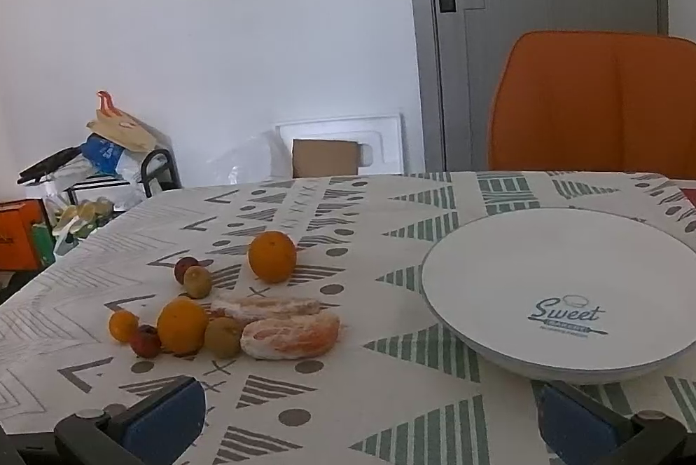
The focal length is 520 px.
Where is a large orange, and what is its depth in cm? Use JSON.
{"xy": [272, 255], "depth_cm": 42.9}
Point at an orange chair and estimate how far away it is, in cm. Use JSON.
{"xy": [624, 103], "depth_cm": 79.6}
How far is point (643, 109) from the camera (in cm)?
78.2
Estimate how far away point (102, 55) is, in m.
1.858
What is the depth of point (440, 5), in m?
1.600
